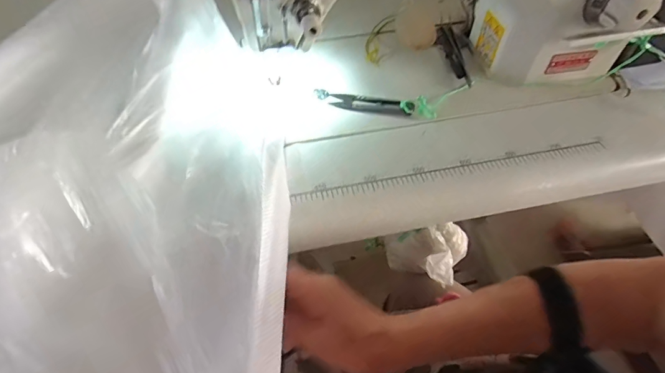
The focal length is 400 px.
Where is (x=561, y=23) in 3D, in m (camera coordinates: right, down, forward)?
(0.232, -0.165, 0.406)

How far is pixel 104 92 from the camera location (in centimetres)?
39.2

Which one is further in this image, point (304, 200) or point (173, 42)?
point (173, 42)

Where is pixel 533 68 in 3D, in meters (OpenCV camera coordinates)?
(0.222, -0.131, 0.442)

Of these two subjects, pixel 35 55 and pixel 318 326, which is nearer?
pixel 318 326

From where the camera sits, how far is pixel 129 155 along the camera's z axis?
347mm

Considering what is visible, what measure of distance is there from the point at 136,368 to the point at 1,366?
2.91 inches

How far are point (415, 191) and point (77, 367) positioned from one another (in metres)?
0.295

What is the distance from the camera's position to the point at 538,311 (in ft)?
0.973

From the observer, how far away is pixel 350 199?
379mm

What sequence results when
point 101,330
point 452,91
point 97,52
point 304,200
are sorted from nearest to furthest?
point 101,330
point 304,200
point 97,52
point 452,91

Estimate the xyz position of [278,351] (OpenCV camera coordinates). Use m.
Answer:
(-0.034, 0.105, 0.256)

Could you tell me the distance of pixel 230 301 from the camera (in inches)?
11.67

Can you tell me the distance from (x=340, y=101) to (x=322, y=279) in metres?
0.212

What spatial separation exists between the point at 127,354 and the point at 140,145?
0.174 m

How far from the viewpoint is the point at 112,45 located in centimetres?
42.5

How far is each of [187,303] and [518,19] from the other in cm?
40.0

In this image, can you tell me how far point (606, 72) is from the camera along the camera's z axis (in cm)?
45.2

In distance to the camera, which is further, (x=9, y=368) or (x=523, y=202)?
(x=523, y=202)

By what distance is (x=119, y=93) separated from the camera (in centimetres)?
39.1

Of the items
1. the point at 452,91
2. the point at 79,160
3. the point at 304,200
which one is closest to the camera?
the point at 79,160

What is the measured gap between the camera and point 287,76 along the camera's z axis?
1.539 feet

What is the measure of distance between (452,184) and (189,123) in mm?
260
